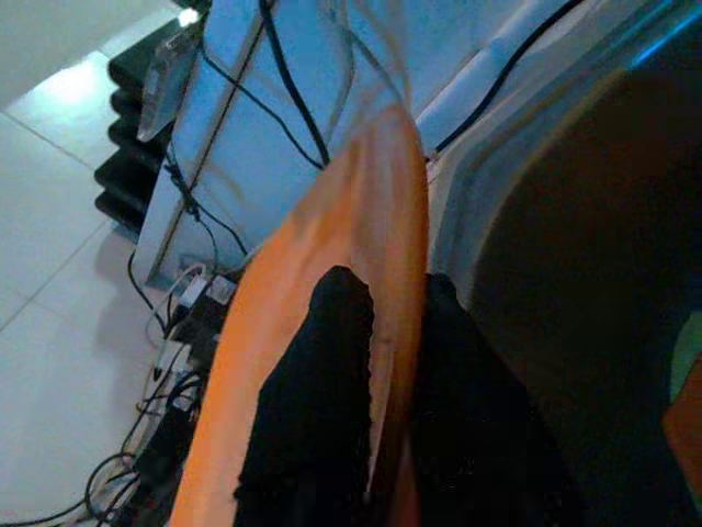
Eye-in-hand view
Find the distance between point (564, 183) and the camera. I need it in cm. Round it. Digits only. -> 26
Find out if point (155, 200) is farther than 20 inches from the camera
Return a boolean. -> true
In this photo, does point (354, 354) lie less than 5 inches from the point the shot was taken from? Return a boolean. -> true
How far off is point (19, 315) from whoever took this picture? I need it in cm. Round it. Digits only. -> 70
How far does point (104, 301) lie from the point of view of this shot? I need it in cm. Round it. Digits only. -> 77
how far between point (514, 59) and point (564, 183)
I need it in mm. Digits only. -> 128
